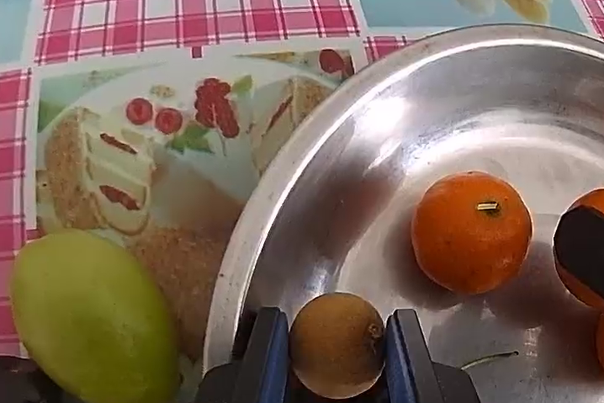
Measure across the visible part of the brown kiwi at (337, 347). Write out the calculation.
Real size ≈ 2.7 cm
Opposite edges: (337, 293), (337, 400)
Apparent size = 400 - 293 = 107 px
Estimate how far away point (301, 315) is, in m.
0.125
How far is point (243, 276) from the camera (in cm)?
11.9
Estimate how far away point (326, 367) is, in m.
0.118
